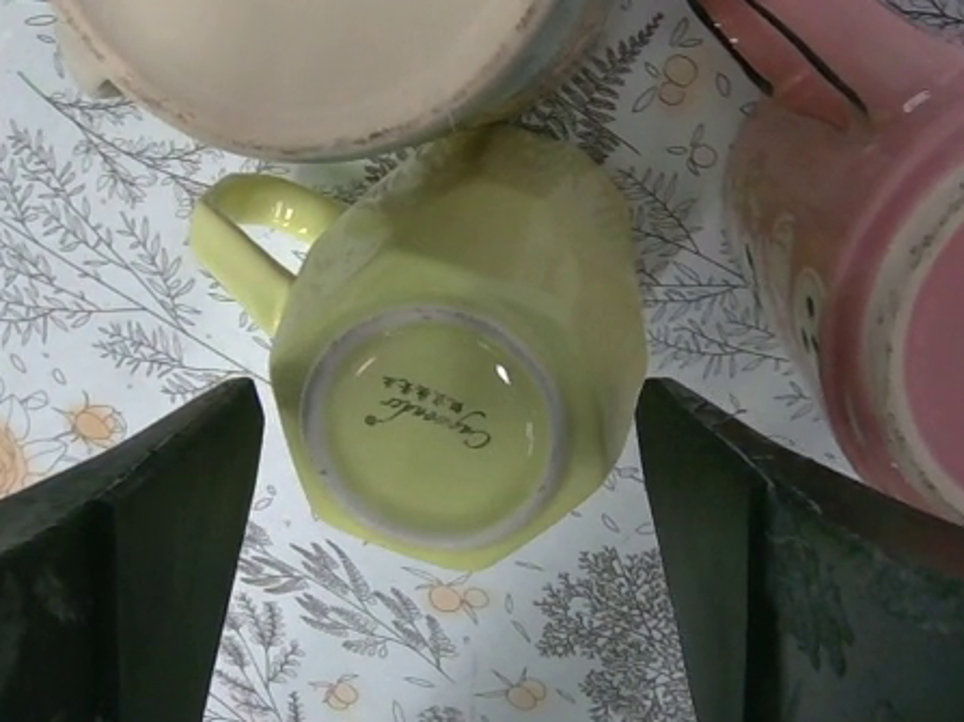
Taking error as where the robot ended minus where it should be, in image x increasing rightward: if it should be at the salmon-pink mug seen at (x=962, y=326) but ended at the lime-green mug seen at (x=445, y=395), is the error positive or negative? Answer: Negative
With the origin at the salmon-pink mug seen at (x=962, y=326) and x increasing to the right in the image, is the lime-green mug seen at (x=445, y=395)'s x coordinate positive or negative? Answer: Negative
